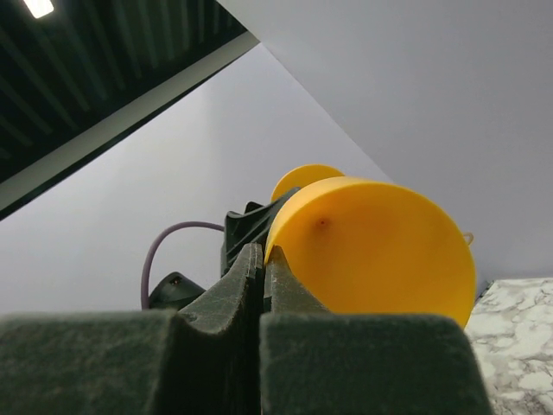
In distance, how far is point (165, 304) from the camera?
0.322 metres

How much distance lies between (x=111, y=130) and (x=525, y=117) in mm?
2681

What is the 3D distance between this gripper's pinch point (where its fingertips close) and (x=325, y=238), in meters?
0.048

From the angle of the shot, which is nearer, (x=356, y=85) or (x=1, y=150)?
(x=356, y=85)

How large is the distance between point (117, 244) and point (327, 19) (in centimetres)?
69.1

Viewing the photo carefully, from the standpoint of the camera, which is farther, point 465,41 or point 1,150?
point 1,150

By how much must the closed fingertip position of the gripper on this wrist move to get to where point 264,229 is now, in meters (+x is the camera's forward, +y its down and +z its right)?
(0.102, -0.005, -0.005)

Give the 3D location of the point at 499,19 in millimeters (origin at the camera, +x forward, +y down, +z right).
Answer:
(484, -276, 319)

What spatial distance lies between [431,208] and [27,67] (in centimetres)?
262.6

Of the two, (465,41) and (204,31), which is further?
(204,31)

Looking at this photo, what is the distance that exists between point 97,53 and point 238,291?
2712mm

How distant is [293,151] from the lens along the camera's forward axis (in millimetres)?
923

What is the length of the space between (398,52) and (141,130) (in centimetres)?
62.8

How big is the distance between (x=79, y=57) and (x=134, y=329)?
2.735m

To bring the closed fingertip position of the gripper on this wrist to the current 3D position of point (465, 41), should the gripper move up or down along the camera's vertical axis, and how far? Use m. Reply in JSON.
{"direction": "up", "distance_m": 0.293}

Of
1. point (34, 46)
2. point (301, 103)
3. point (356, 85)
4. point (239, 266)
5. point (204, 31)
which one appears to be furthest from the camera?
point (204, 31)

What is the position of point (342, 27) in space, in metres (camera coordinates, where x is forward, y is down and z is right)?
(0.708, -0.385, 0.134)

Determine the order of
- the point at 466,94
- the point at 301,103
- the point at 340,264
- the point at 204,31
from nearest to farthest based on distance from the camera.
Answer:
the point at 340,264 → the point at 466,94 → the point at 301,103 → the point at 204,31

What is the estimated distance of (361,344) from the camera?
31 millimetres

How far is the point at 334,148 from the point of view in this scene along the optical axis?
95.0 centimetres

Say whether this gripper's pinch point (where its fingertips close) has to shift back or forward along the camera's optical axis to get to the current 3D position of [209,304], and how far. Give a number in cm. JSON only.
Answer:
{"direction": "back", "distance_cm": 6.6}

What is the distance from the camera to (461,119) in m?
0.651

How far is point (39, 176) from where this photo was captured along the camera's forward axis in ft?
7.929

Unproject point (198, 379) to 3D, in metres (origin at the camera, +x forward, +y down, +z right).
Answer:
(0.046, 0.023, -0.011)

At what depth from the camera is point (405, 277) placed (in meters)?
0.167

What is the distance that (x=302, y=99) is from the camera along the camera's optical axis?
965 mm

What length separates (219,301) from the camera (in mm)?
85
